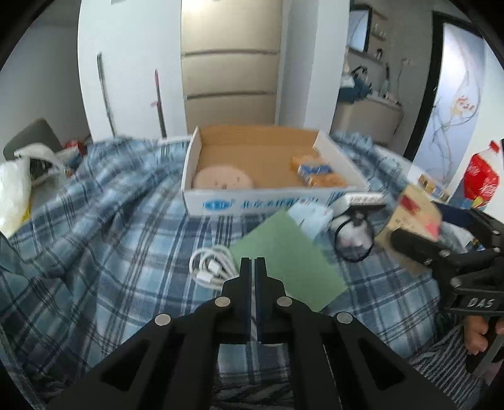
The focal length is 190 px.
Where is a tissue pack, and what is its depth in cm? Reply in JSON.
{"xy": [310, 218], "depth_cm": 19.0}
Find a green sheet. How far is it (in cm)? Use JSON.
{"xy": [283, 255], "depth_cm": 16.3}
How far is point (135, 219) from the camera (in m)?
0.214
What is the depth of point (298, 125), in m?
1.315
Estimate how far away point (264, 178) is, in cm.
28.6
